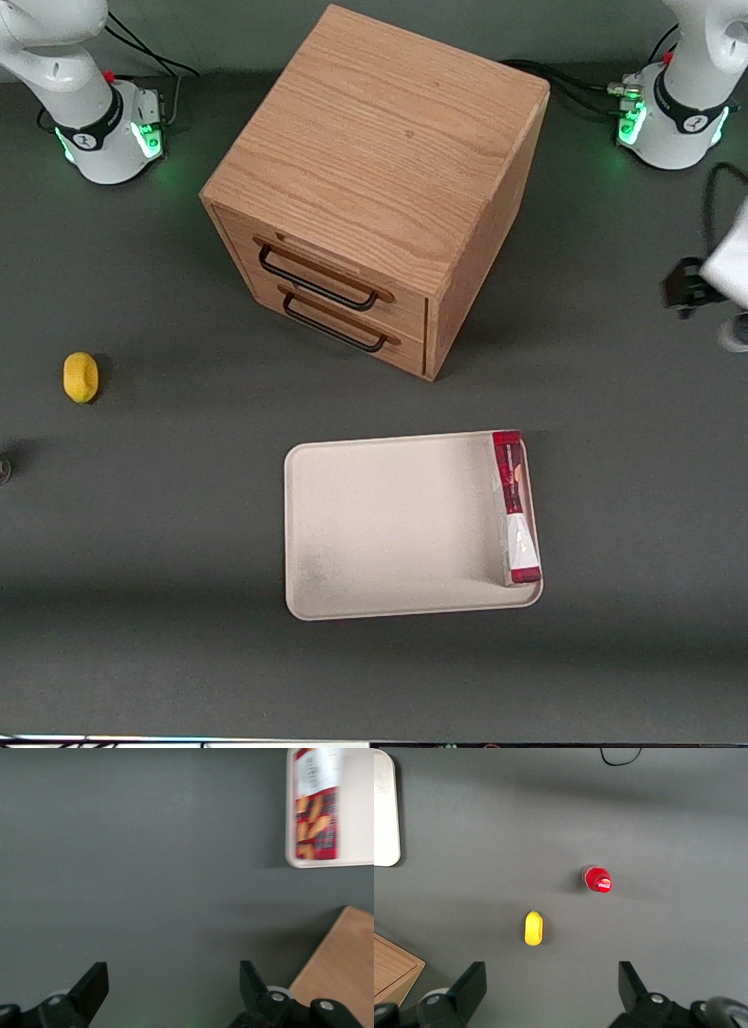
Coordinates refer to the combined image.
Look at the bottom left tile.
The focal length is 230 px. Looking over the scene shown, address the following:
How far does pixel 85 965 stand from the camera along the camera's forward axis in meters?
0.643

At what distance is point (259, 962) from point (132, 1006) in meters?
0.381

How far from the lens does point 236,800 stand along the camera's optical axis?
0.496 meters

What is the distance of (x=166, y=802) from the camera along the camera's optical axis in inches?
20.33

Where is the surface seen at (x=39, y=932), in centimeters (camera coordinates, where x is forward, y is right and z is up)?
(64.0, -42.5, -11.7)

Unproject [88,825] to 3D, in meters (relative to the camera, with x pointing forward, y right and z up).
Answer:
(0.554, -0.248, 0.160)

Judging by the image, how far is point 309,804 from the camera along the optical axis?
1.390 feet

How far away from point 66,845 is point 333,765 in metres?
0.587

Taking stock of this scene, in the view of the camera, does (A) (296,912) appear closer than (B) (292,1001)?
No

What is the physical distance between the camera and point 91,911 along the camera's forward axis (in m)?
0.603

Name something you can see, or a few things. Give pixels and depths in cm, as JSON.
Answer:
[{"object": "cookie box", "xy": [316, 812], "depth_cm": 40.2}, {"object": "tray", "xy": [357, 806], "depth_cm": 46.5}]

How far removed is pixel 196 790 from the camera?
1.649 ft

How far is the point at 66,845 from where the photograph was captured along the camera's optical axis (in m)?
0.573

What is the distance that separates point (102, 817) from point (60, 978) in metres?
0.485

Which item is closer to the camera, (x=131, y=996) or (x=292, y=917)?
(x=292, y=917)

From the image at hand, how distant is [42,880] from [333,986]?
72.1cm

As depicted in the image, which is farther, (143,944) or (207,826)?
(143,944)

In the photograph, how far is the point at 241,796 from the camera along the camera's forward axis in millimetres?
492
